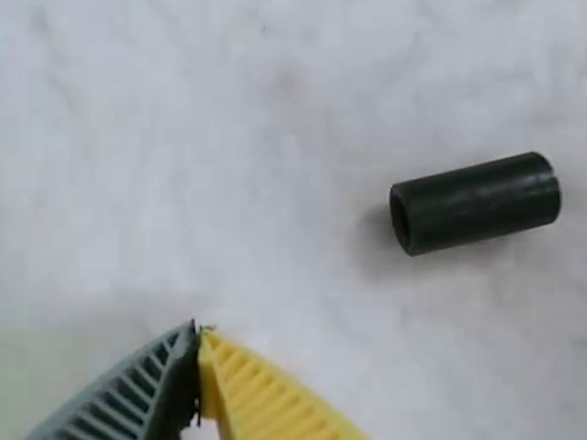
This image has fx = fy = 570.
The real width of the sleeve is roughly 1.8 cm.
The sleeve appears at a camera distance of 13.1 cm.
